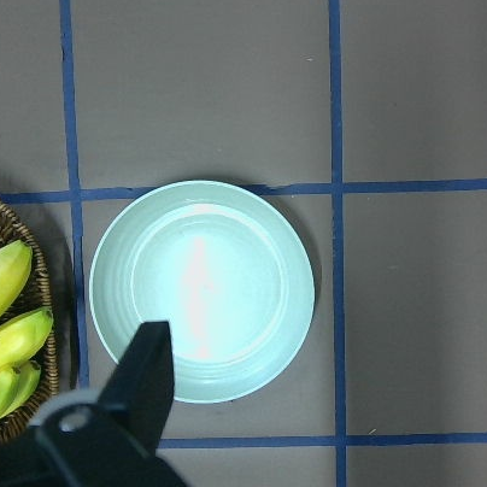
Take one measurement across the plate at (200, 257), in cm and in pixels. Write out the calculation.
True size: about 19.7 cm
Edge pixels: (107, 230), (298, 347)
Size in pixels = sqrt((298 - 107)^2 + (347 - 230)^2) = 224 px
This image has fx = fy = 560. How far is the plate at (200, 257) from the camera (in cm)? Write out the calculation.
Depth = focal length * true size / size in pixels = 560 * 19.7 / 224 = 49.2 cm
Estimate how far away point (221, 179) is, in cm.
51.2
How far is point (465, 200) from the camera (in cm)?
51.0
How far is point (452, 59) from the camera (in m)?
0.501
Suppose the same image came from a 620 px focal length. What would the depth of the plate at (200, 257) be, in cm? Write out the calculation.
Depth = focal length * true size / size in pixels = 620 * 19.7 / 224 = 54.5 cm
